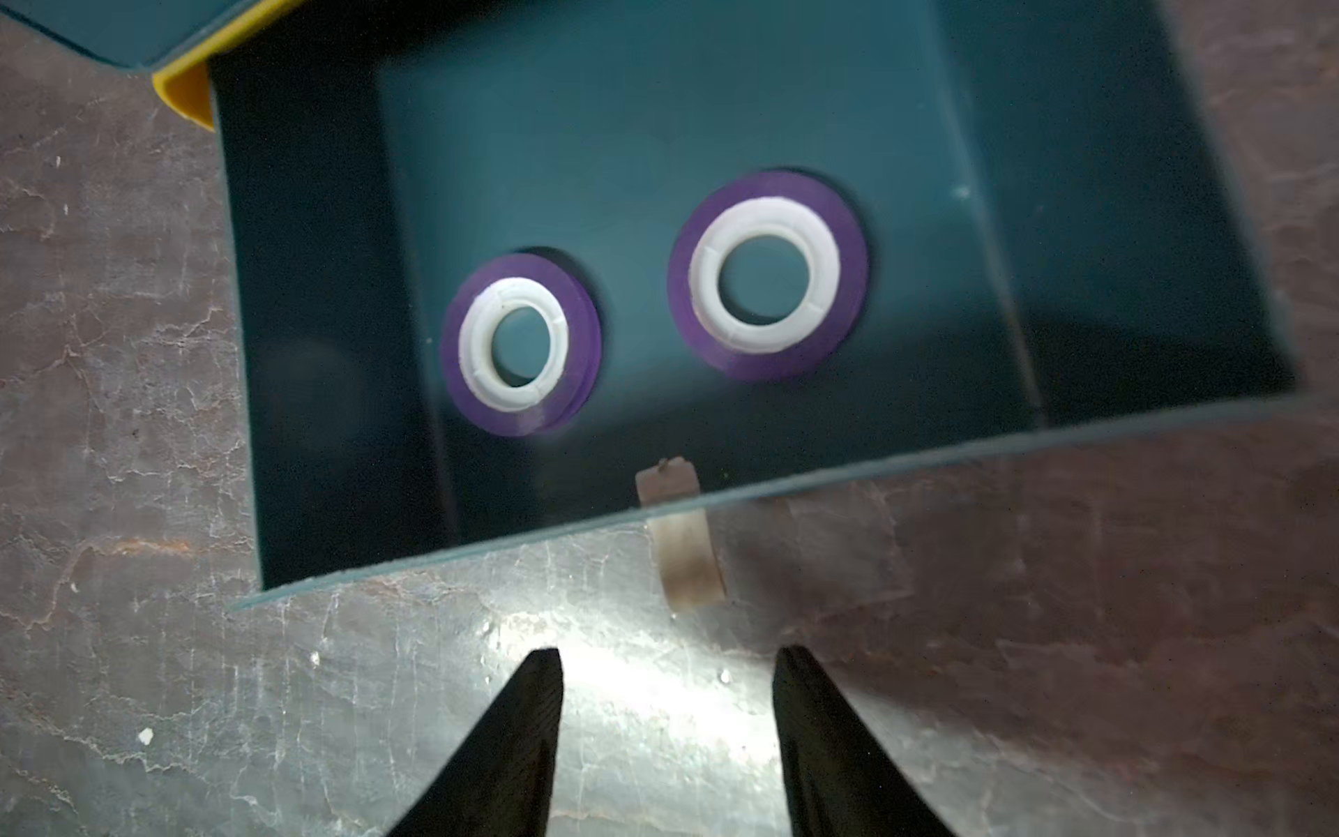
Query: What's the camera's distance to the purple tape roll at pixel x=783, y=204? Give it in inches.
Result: ~5.1 in
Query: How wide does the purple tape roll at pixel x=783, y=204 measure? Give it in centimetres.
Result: ~5.5 cm
